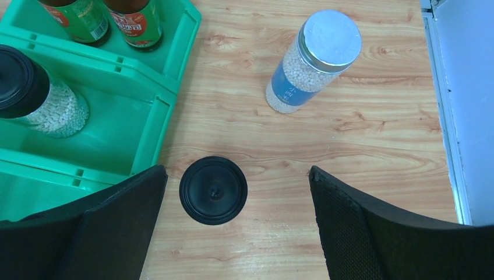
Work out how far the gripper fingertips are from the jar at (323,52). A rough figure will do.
About 14 cm from the jar at (323,52).
